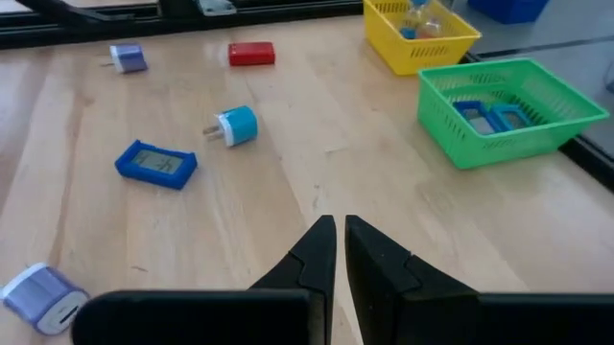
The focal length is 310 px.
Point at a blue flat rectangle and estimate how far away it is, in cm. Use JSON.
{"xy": [155, 163], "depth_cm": 28.2}
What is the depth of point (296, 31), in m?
0.501
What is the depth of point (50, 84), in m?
0.369
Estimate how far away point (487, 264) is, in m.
0.247
